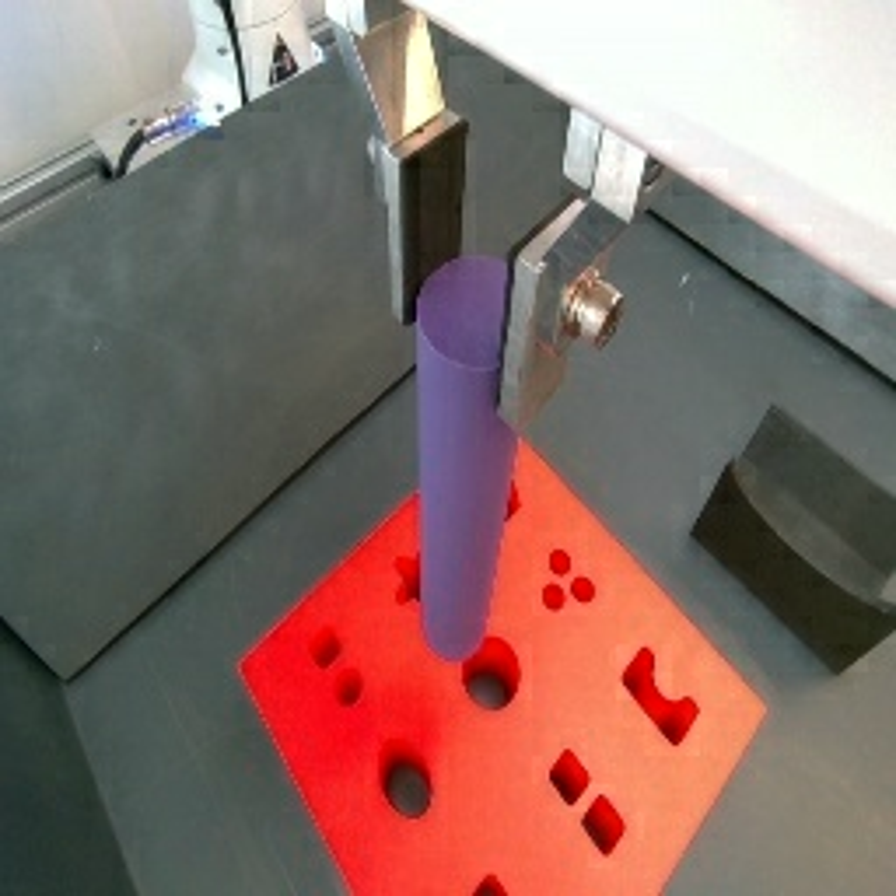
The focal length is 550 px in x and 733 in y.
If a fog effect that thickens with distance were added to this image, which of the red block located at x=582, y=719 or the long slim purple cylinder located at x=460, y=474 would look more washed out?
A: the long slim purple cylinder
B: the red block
B: the red block

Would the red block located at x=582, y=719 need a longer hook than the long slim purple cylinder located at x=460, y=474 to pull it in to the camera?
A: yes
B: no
A: yes

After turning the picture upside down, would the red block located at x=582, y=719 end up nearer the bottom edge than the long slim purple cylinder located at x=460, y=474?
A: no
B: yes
A: no

